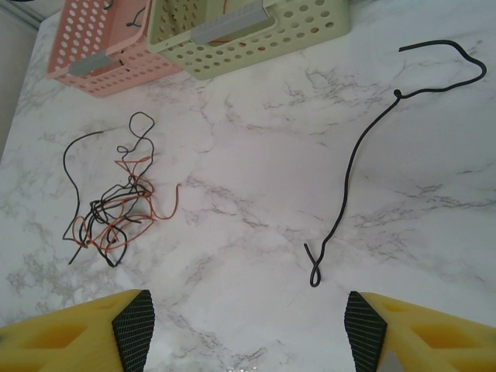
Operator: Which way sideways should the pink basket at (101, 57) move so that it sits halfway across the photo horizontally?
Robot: Right.
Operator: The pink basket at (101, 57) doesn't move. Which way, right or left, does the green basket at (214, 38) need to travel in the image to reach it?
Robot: Left.
